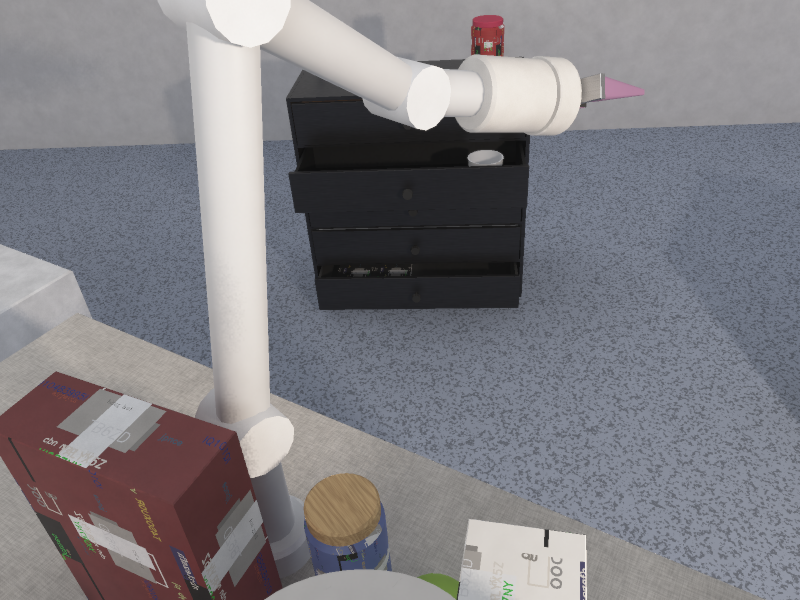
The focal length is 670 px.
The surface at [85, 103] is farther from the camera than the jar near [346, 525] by 2697 millimeters.
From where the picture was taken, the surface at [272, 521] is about 561 millimeters away.
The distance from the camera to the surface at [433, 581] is 512 millimeters.
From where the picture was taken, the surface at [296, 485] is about 668 millimeters away.
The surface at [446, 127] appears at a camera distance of 1755 millimeters.
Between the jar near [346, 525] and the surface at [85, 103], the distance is 3247 millimeters.
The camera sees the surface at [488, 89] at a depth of 594 millimeters.
